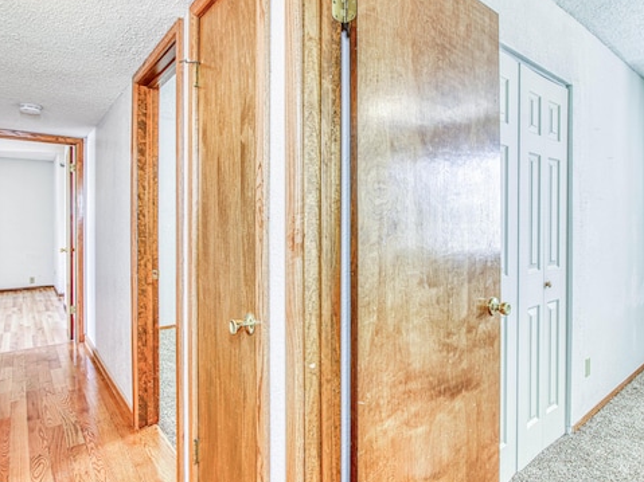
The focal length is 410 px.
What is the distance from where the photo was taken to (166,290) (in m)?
4.62

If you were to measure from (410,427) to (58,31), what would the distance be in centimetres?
214

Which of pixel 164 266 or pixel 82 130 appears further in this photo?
pixel 164 266

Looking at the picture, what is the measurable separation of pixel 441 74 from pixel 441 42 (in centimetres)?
9

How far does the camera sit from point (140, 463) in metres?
2.11

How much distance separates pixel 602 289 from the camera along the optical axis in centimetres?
216

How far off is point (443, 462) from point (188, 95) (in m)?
1.55

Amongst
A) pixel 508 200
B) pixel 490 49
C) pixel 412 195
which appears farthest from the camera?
pixel 508 200

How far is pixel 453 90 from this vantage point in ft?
3.67

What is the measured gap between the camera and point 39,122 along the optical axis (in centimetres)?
354

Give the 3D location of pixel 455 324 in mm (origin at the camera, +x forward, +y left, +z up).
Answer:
(1140, -379, -235)

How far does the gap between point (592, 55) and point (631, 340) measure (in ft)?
4.99

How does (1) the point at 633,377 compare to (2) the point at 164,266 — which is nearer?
(1) the point at 633,377

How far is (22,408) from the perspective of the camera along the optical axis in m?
2.75

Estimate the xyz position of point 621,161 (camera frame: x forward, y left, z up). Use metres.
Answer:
(2.00, -1.54, 0.41)

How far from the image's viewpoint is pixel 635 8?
1.77 m

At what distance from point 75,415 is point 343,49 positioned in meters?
2.77

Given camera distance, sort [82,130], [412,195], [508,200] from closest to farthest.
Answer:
1. [412,195]
2. [508,200]
3. [82,130]

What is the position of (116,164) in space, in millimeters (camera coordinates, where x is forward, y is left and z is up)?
(2878, 1420, 535)

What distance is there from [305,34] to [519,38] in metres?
1.27

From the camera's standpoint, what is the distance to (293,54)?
91cm

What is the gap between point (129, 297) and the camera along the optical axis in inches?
100

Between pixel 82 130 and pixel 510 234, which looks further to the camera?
pixel 82 130
